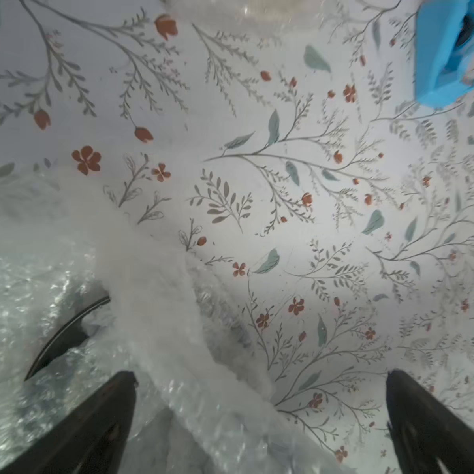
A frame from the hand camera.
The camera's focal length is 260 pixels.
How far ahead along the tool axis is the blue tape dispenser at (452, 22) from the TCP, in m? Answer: 0.261
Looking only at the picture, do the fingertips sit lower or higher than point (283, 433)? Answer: Higher.
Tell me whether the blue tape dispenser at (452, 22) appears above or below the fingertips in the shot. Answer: Above.
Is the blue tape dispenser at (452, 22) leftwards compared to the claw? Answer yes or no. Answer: No.
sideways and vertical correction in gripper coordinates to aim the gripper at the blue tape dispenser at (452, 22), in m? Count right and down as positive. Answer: [0.180, -0.145]
